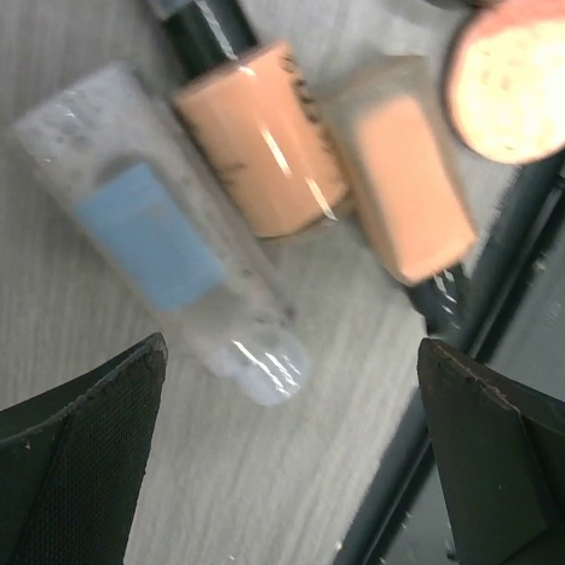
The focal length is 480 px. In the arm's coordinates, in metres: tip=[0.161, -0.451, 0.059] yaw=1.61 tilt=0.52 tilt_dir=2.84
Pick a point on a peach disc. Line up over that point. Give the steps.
Peach disc: at (530, 71)
Spot straight below the gripper: (277, 292)
Offset right in the picture ≈ 0.086 m
Offset up in the picture ≈ 0.080 m
Picture right, in the arm's axes = (cos(yaw), sin(yaw)) = (cos(1.61), sin(1.61)) = (-0.039, 0.999)
Picture up, in the arm's axes = (-sin(yaw), cos(yaw)) = (-0.999, -0.039)
Move = offset right * picture right + offset up * picture up = 0.086 * (-0.039, 0.999) + 0.080 * (-0.999, -0.039) = (-0.083, 0.083) m
Goal = tip + move = (0.161, -0.451) + (-0.083, 0.083) = (0.078, -0.368) m
Length of the move = sqrt((-0.083)^2 + 0.083^2) = 0.117 m
Lined up to begin with (within 0.02 m)? 0.117 >= 0.02, so no
